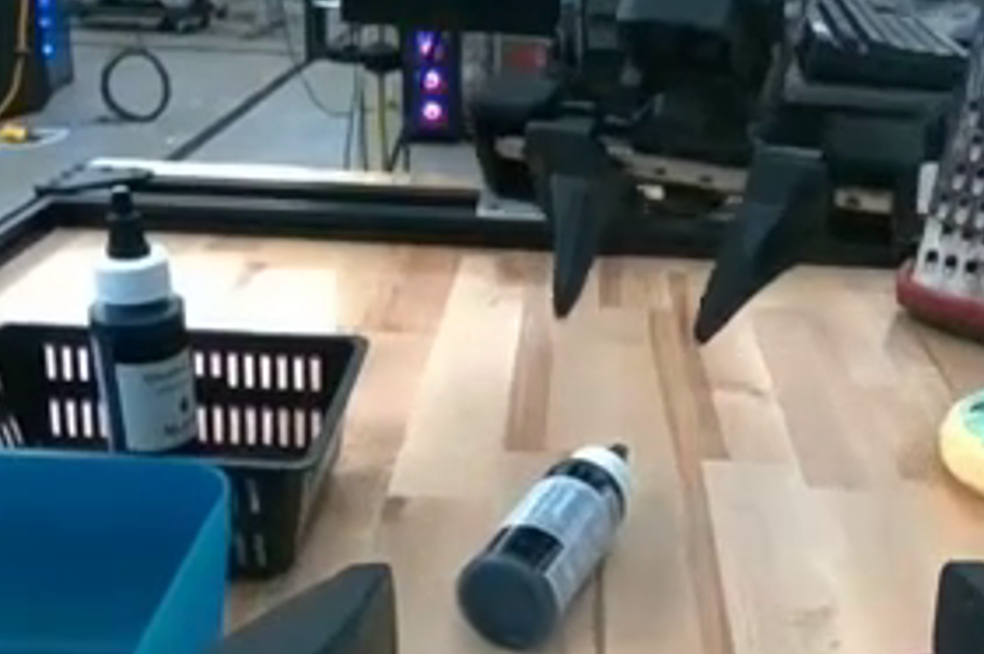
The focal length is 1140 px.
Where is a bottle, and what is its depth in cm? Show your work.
Position in the image: (527, 575)
Opposite edges: (514, 512), (593, 571)
Apparent size = sqrt((593 - 514)**2 + (571 - 512)**2) = 99 px
True size ~ 3.3 cm
Depth = focal length * true size / apparent size = 1140 * 3.3 / 99 = 38.0 cm
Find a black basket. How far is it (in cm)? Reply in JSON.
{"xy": [12, 396], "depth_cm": 45.9}
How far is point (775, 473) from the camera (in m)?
0.49
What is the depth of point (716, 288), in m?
0.43
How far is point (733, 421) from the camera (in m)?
0.54
